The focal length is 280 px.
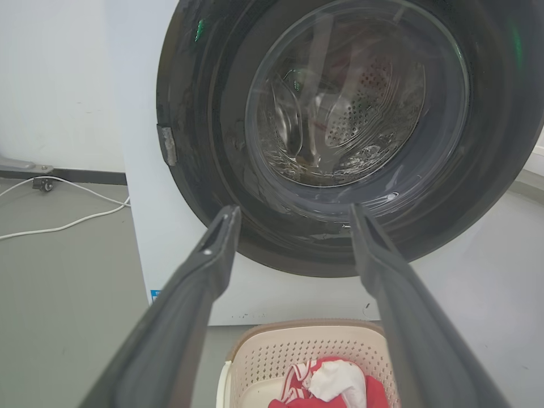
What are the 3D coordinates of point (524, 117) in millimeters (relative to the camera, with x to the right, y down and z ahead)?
(340, -117, 330)

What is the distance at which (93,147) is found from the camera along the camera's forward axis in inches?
40.22

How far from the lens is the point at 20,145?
99.5cm

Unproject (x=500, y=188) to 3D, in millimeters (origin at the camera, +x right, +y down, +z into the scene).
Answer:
(348, -23, 384)

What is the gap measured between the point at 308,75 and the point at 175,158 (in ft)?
0.673

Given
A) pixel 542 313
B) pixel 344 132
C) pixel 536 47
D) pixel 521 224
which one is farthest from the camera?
pixel 521 224

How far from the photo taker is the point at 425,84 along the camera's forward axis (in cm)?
36.6

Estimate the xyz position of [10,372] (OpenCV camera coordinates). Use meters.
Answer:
(-0.490, 0.316, 0.543)

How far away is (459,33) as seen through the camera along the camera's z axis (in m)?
0.294

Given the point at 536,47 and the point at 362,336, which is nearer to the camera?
the point at 536,47

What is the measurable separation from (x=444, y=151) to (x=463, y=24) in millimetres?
171

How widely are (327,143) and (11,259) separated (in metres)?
0.872

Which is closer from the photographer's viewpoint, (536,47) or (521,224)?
(536,47)

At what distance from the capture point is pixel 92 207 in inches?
38.59

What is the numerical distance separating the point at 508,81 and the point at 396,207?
0.750ft

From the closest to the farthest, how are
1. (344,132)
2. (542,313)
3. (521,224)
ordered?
(344,132) < (542,313) < (521,224)

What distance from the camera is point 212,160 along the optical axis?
1.200 ft

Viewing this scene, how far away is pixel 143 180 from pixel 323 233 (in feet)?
0.918

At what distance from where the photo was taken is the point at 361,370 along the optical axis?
491 millimetres

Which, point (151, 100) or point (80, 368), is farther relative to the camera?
point (80, 368)

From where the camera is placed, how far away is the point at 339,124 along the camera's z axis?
42.1 cm

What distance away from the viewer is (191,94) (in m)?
0.318

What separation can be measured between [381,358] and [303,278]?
0.674ft
